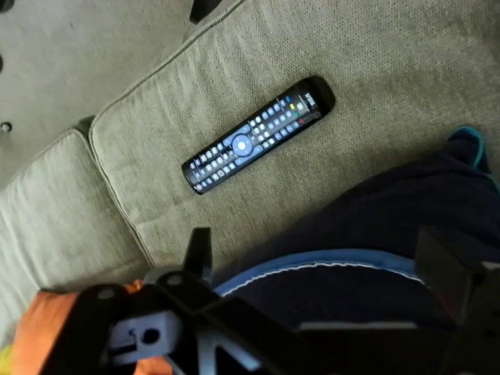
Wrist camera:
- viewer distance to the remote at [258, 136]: 17 inches.
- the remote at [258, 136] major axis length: 8 inches.
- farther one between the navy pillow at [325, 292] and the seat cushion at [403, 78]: The seat cushion.
